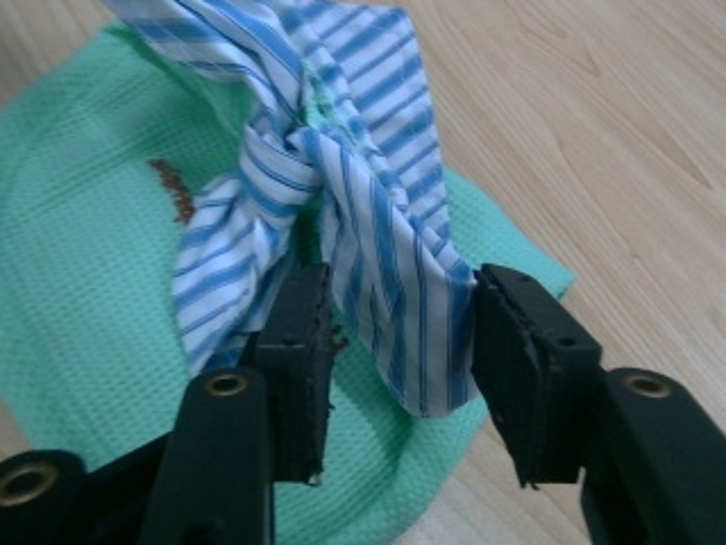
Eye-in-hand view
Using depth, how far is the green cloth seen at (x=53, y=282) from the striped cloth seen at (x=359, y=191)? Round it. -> approx 10 cm
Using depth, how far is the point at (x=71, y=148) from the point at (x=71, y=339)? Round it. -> approx 6 cm
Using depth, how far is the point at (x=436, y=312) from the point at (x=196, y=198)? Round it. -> approx 9 cm
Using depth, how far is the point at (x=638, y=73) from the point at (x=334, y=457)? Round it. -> approx 23 cm
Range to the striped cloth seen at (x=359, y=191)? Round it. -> 9 cm from the camera.
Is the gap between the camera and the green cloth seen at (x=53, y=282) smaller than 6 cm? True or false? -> False.
